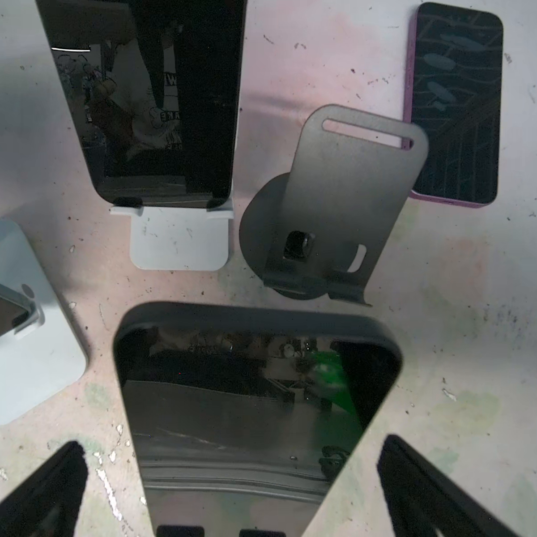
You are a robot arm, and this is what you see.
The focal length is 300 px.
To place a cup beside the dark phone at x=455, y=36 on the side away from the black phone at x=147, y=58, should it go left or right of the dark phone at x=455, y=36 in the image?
right
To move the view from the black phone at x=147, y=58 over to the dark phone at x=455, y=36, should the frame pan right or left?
right
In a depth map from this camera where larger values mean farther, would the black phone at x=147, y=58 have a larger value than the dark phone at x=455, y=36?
no
